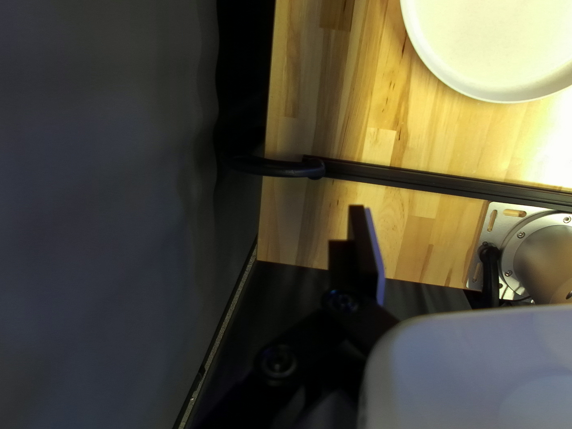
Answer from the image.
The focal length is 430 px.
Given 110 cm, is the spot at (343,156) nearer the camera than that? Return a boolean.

true

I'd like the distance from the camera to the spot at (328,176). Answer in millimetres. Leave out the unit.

511

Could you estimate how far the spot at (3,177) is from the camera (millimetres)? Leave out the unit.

283

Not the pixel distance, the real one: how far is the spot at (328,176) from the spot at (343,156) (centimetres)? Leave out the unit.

3.1

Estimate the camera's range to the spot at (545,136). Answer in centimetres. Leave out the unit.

47.0

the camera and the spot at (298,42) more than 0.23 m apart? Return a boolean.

true

